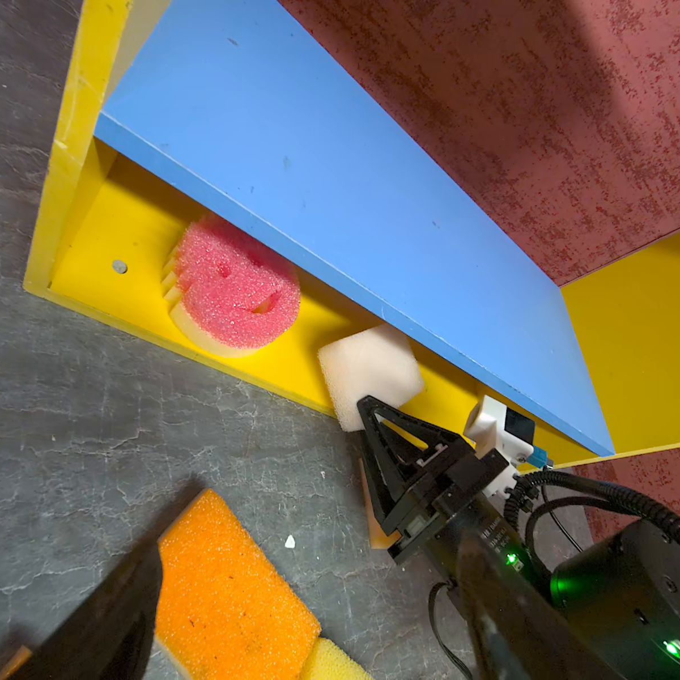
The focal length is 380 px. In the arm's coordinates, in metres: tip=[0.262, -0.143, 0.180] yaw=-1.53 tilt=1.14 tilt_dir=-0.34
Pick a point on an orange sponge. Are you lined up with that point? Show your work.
Orange sponge: at (237, 627)
Where the gripper would land if lowered vertically: (107, 574)
Gap right in the image ~ 0.070 m
Gap up in the image ~ -0.024 m
Image right, in the arm's axes = (cos(yaw), sin(yaw)) = (cos(-1.53), sin(-1.53)) = (0.041, -0.999)
Image up, in the arm's axes = (-sin(yaw), cos(yaw)) = (0.999, 0.041)
Move = gap right * image right + gap up * image up = 0.070 * (0.041, -0.999) + (-0.024) * (0.999, 0.041) = (-0.021, -0.071) m
Goal = tip + move = (0.262, -0.143) + (-0.021, -0.071) = (0.241, -0.214) m
Length of the move = sqrt((-0.021)**2 + (-0.071)**2) = 0.074 m
Lined up (within 0.02 m)? 0.074 >= 0.02, so no
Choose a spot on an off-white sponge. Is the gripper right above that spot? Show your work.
Off-white sponge: at (369, 364)
Where the gripper would land if lowered vertically: (107, 574)
Gap right in the image ~ 0.161 m
Gap up in the image ~ 0.148 m
Image right, in the arm's axes = (cos(yaw), sin(yaw)) = (cos(-1.53), sin(-1.53)) = (0.041, -0.999)
Image up, in the arm's axes = (-sin(yaw), cos(yaw)) = (0.999, 0.041)
Move = gap right * image right + gap up * image up = 0.161 * (0.041, -0.999) + 0.148 * (0.999, 0.041) = (0.154, -0.155) m
Goal = tip + move = (0.262, -0.143) + (0.154, -0.155) = (0.416, -0.298) m
Length of the move = sqrt(0.154**2 + (-0.155)**2) = 0.218 m
Lined up (within 0.02 m)? 0.218 >= 0.02, so no
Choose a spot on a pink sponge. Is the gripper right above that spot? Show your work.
Pink sponge: at (229, 281)
Where the gripper would land if lowered vertically: (107, 574)
Gap right in the image ~ 0.027 m
Gap up in the image ~ 0.169 m
Image right, in the arm's axes = (cos(yaw), sin(yaw)) = (cos(-1.53), sin(-1.53)) = (0.041, -0.999)
Image up, in the arm's axes = (-sin(yaw), cos(yaw)) = (0.999, 0.041)
Move = gap right * image right + gap up * image up = 0.027 * (0.041, -0.999) + 0.169 * (0.999, 0.041) = (0.170, -0.020) m
Goal = tip + move = (0.262, -0.143) + (0.170, -0.020) = (0.432, -0.163) m
Length of the move = sqrt(0.170**2 + (-0.020)**2) = 0.171 m
Lined up (within 0.02 m)? 0.171 >= 0.02, so no
